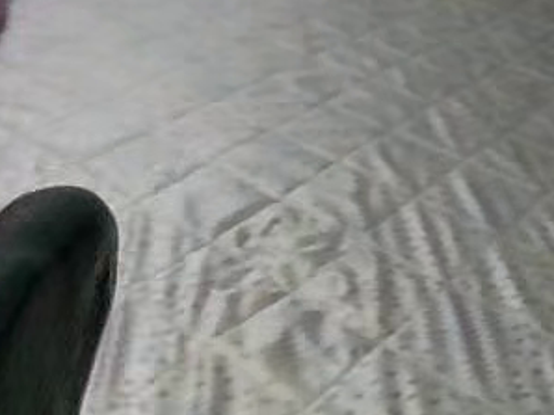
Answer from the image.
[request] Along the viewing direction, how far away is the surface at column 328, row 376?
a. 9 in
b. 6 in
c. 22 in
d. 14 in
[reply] c.
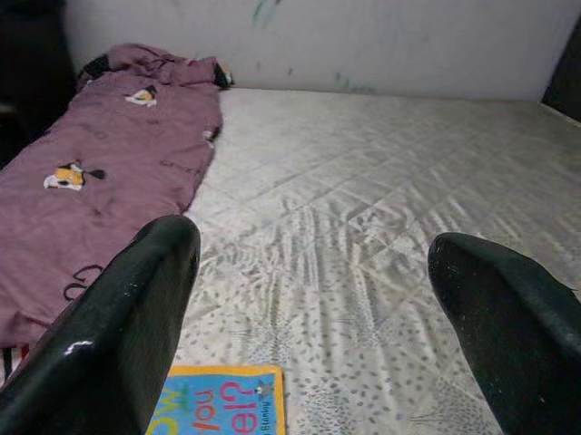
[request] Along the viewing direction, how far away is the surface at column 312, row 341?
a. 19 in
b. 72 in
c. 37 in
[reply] a.
